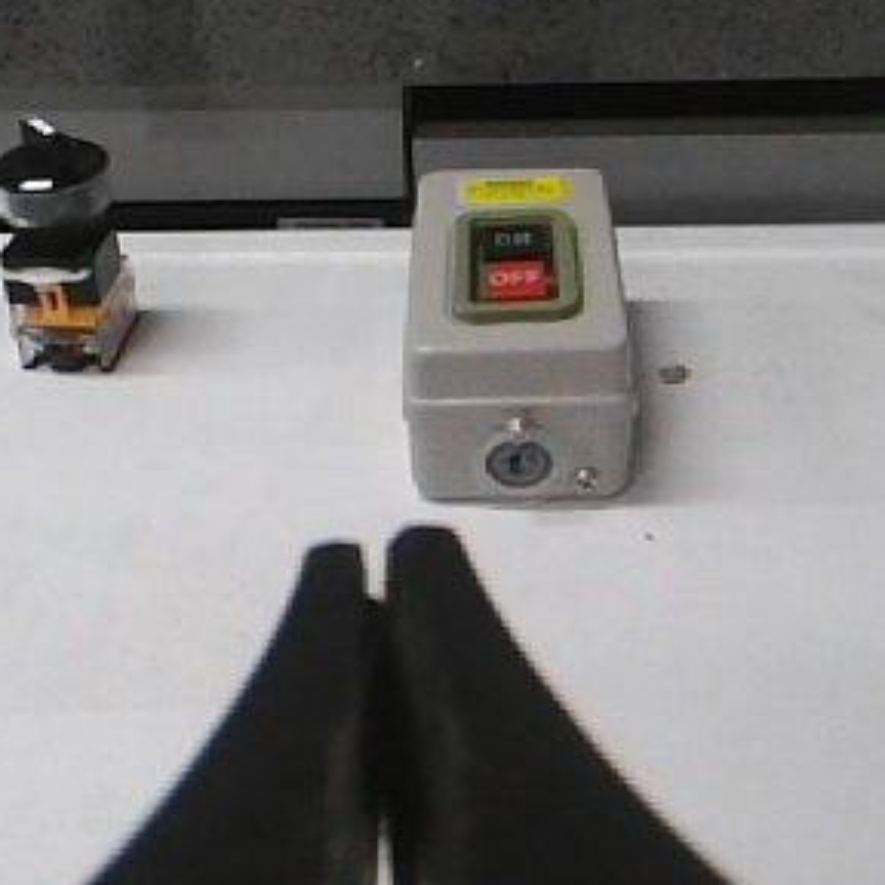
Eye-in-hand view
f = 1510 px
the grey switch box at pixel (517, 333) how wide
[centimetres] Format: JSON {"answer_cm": 5.5}
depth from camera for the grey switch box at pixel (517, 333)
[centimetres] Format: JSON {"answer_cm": 37.7}
